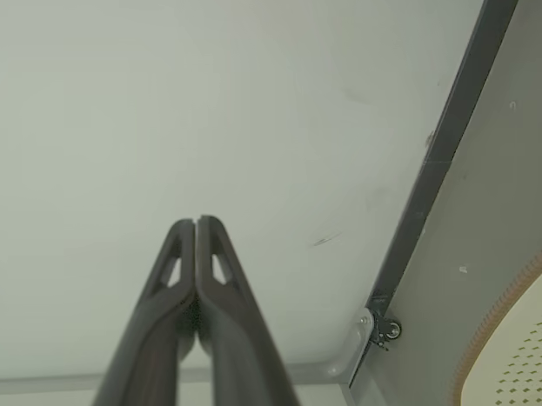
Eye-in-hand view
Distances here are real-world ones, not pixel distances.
Please determine how far apart the spot at column 17, row 342 and the spot at column 108, row 121 are. Somewhere around 0.483 m.
Please determine how far apart the spot at column 461, row 289 and the spot at column 449, row 68 are. Somewhere around 0.318 m.
Please determine how far apart the spot at column 517, row 36 and the spot at column 510, row 167 are. Somewhere around 0.158 m.
Guess how far the spot at column 535, row 372 is from the lens. I'd estimate 0.494 m.
Could you estimate how far the spot at column 517, row 36 is from the camera? Approximately 0.593 m.
Can you tell how far the spot at column 108, row 121 is from the camera? The spot at column 108, row 121 sits about 0.531 m away.
Could you estimate how far the spot at column 510, row 167 is from the camera? 0.615 m from the camera.
